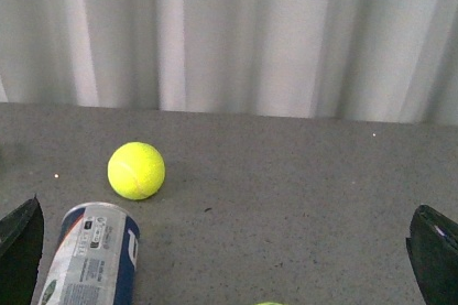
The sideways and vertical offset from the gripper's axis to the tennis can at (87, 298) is 81mm left and 217mm down.
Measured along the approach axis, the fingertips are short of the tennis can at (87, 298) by 142mm.
